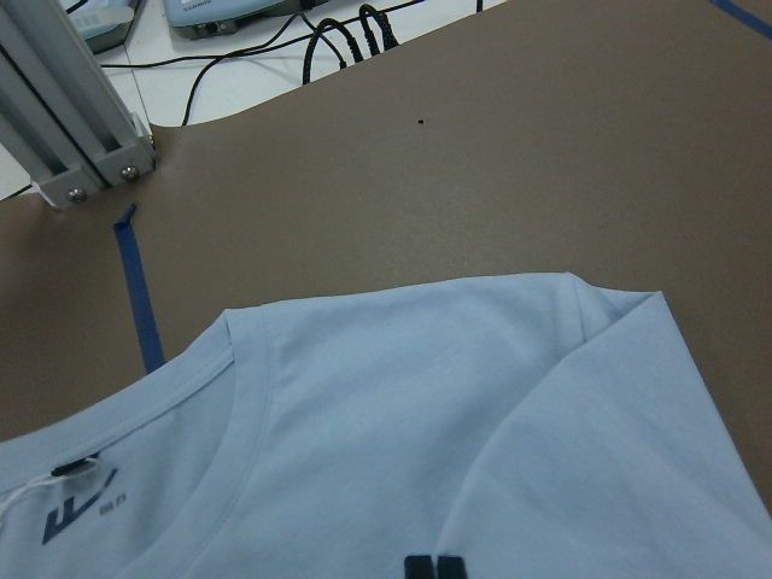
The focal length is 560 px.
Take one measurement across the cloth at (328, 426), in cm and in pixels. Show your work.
Actual size: about 29.2 cm
Opposite edges: (51, 426), (723, 426)
Size in pixels = 723 - 51 = 672 px
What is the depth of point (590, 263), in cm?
26.8
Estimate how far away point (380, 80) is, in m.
0.37
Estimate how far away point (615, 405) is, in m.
0.23
